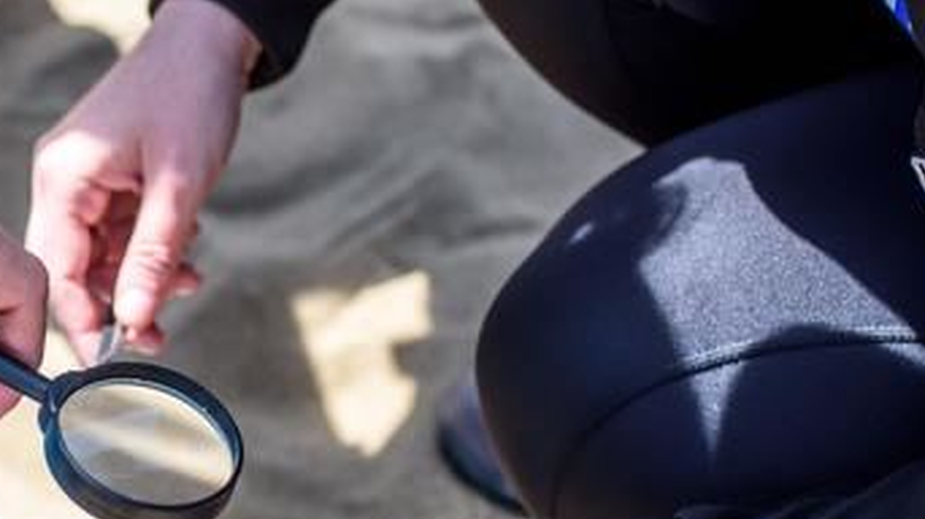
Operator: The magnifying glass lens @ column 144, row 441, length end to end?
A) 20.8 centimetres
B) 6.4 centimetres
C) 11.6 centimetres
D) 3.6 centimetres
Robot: B)
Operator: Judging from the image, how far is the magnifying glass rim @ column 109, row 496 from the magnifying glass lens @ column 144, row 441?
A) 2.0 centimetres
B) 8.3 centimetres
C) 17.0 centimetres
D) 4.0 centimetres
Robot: D)
